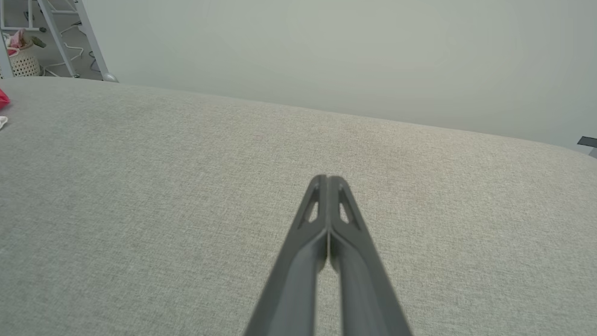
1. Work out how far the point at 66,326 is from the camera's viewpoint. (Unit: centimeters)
Depth: 21.1 centimeters.
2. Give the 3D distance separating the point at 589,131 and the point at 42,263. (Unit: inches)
About 33.5 inches, straight-line.
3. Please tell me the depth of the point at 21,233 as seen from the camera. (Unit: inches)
The point at 21,233 sits about 10.4 inches away.
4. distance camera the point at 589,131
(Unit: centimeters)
Estimated at 53.7 centimeters.
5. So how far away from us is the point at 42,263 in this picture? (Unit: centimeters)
24.5 centimeters from the camera.
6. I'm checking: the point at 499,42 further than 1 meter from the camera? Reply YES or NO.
NO
